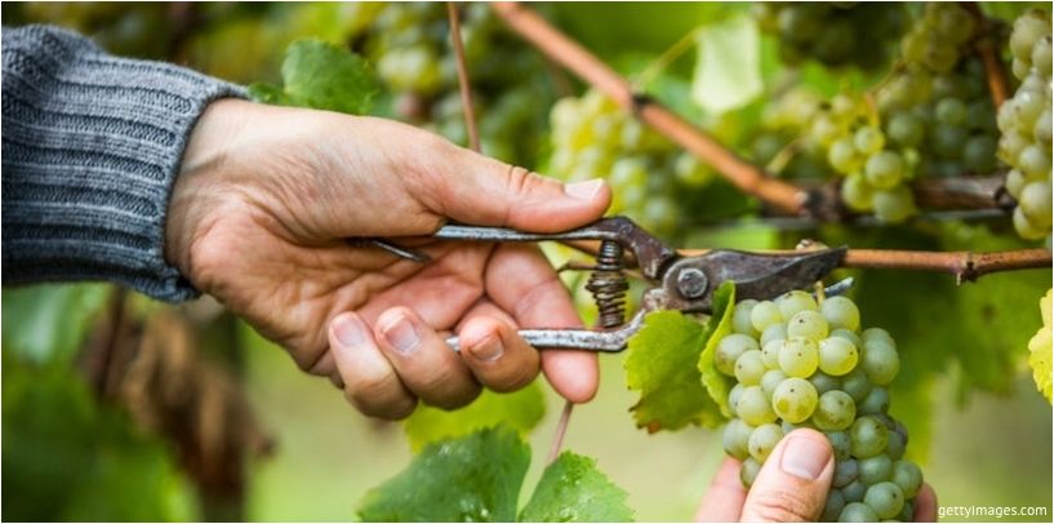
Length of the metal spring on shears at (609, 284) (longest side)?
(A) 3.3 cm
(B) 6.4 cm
A
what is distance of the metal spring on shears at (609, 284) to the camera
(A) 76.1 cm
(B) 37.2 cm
A
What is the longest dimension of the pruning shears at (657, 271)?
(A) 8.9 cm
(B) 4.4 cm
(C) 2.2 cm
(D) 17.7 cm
D
